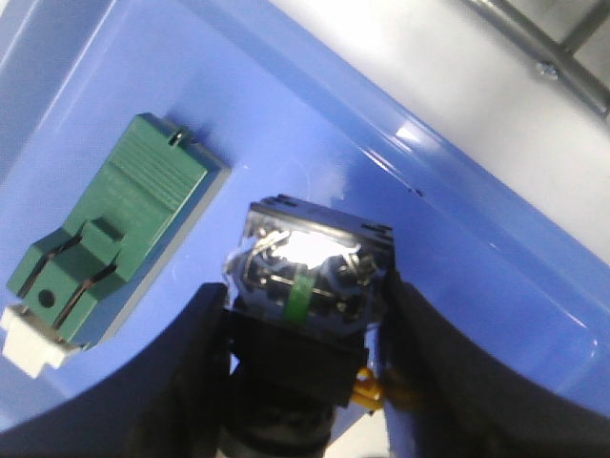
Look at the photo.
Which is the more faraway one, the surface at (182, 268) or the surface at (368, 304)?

The surface at (182, 268), I'd say.

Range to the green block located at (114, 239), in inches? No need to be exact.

9 inches from the camera.

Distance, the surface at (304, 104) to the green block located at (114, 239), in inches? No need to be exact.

Approximately 4 inches.

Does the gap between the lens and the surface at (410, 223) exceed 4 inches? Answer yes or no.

yes

